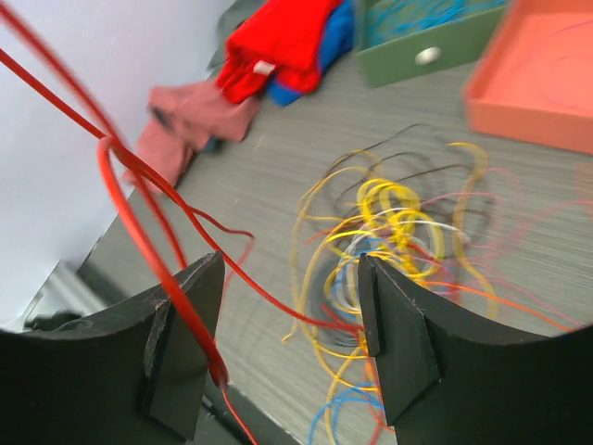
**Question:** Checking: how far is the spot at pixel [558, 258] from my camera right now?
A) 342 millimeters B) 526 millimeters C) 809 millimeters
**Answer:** A) 342 millimeters

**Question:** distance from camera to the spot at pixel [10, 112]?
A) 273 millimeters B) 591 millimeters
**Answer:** B) 591 millimeters

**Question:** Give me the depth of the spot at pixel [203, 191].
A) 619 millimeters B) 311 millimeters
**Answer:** A) 619 millimeters

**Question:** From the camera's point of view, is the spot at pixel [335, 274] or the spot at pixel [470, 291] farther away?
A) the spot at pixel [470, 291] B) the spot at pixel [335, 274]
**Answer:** B) the spot at pixel [335, 274]

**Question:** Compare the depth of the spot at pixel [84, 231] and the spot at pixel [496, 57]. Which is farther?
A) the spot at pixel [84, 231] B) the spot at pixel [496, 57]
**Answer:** A) the spot at pixel [84, 231]

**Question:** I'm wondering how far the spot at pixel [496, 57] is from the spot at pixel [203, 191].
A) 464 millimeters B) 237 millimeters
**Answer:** A) 464 millimeters

